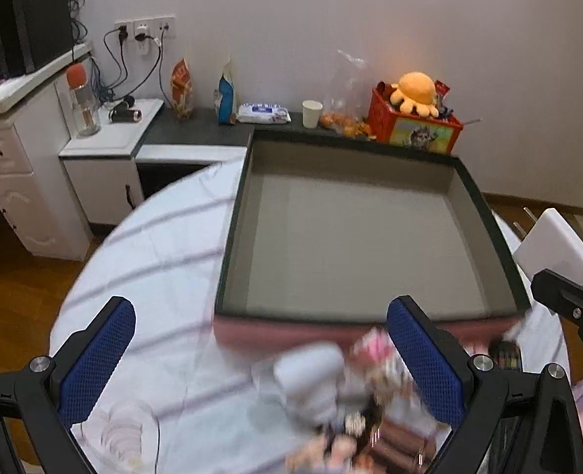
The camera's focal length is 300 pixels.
Does the gap between the lens and the striped white cloth at [157, 242] exceed 7 in? Yes or no?
=> Yes
Nearer to camera: the spot at pixel [366, 13], or the spot at pixel [333, 142]? Tell me briefly.
=> The spot at pixel [333, 142] is closer.
Estimate the camera's range to the spot at pixel [129, 55]. Answer in inches. Round it. Tell me briefly.
=> The camera is 35 in from the spot at pixel [129, 55].
how far away is the spot at pixel [284, 106] from the camera in this shot
Answer in inches. Round it. Tell me briefly.
=> 44 in, roughly.
How far would I have to move to get from the striped white cloth at [157, 242] to the spot at pixel [333, 142] in a straight line? Answer in inches. Round it. Tell me briefly.
=> 9 in
What's the depth to the spot at pixel [264, 51]? Answer in inches. Round it. Tell me briefly.
=> 37 in, roughly.
Is the spot at pixel [288, 454] nearer to the camera than the spot at pixel [208, 126], or the other way round? Tell me briefly.
=> That would be the spot at pixel [288, 454].
